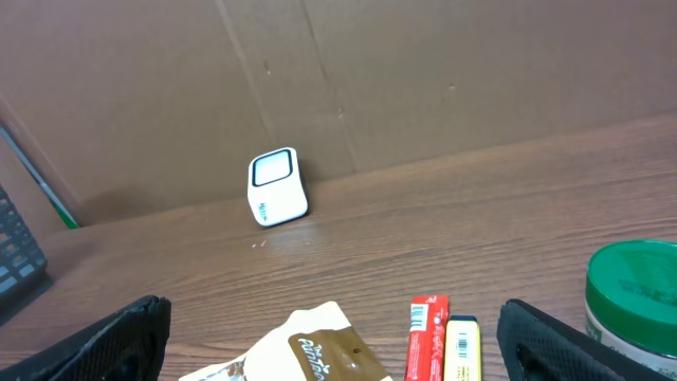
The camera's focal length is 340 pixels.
Q: If the white barcode scanner gets picked up only if it is not closer to the camera than the green-lidded jar, does the white barcode scanner get picked up?
A: yes
Q: Would `dist(the white barcode scanner) > dist(the green-lidded jar)` evaluate to true, with dist measured from the camera?
A: yes
Q: Would tapping the green-lidded jar from the left move it closer to the middle of the image?
A: no
Q: On a slide of this picture viewed from its printed side, which way from the white barcode scanner is the green-lidded jar, right or left?
A: right
Q: Scanning this photo from top to bottom, which of the white barcode scanner or the green-lidded jar do you reach last?
A: the green-lidded jar
